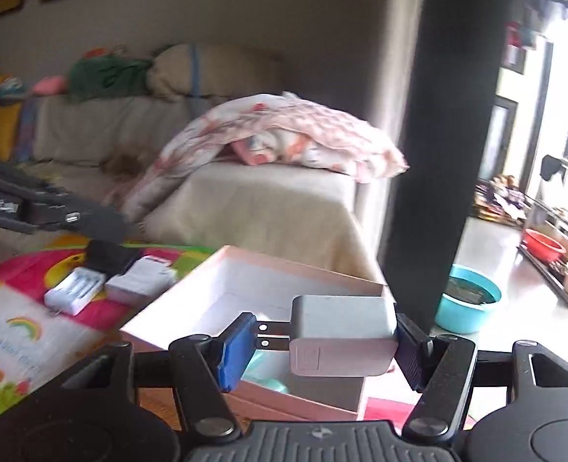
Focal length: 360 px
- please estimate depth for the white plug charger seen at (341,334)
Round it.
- approx. 4 in
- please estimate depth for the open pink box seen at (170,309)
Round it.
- approx. 13 in
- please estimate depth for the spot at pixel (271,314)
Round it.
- approx. 17 in
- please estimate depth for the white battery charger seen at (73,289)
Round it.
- approx. 15 in
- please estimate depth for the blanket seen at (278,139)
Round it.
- approx. 21 in
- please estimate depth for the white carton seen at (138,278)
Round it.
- approx. 16 in
